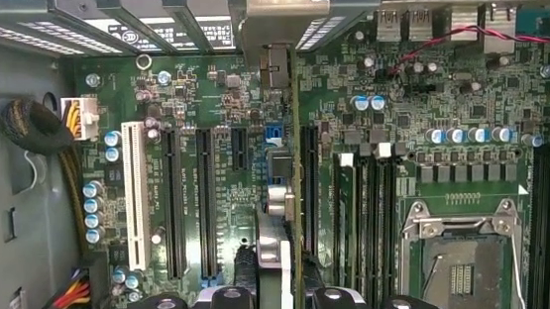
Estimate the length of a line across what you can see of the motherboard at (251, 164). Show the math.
Actual size ≈ 27.5 cm
Opposite edges: (83, 152), (532, 184)
Size in pixels = sqrt((532 - 83)^2 + (184 - 152)^2) = 450 px
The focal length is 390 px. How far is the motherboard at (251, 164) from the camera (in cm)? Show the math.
Depth = focal length * actual size / size in pixels = 390 * 27.5 / 450 = 23.8 cm
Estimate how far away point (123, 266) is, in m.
0.23
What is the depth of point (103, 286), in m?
0.23
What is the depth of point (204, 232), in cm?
23.5
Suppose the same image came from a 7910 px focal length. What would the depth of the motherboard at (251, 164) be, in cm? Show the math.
Depth = focal length * actual size / size in pixels = 7910 * 27.5 / 450 = 483.4 cm
